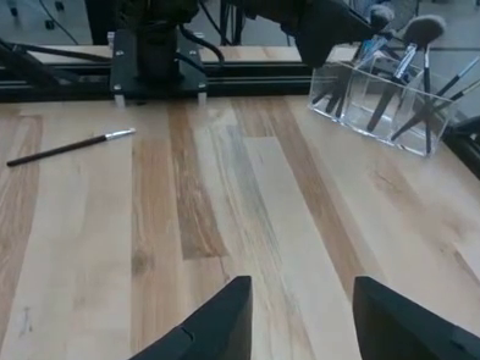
**Question:** Say how far the tool tip is from the cup at (x=380, y=104). (Unit: centimetres)
**Answer:** about 44.4 cm

